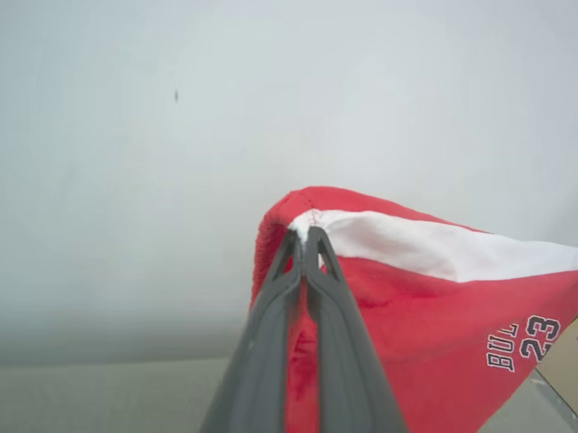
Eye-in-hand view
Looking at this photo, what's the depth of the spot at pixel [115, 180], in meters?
0.320 meters

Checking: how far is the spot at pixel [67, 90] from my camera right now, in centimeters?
27.7 centimeters

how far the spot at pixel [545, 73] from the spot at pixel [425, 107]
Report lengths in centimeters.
22.8 centimeters

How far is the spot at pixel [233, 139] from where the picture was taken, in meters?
0.343 meters

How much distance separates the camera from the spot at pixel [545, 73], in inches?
17.2 inches

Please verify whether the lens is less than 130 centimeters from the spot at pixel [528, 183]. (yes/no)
yes

